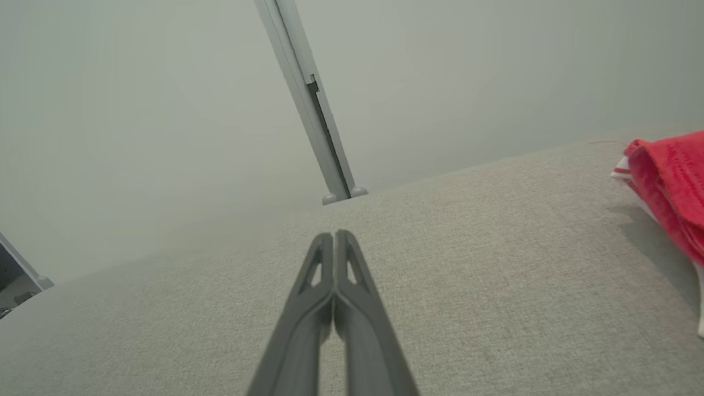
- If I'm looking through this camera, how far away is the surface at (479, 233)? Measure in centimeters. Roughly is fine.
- About 29 centimeters.
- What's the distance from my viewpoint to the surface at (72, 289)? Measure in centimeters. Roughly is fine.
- About 47 centimeters.
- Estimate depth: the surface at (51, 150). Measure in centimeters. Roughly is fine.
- About 75 centimeters.
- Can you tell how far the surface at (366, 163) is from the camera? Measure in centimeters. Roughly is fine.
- About 74 centimeters.
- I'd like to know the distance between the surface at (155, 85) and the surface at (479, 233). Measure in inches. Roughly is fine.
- About 28 inches.
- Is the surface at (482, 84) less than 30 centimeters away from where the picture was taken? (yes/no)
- No.
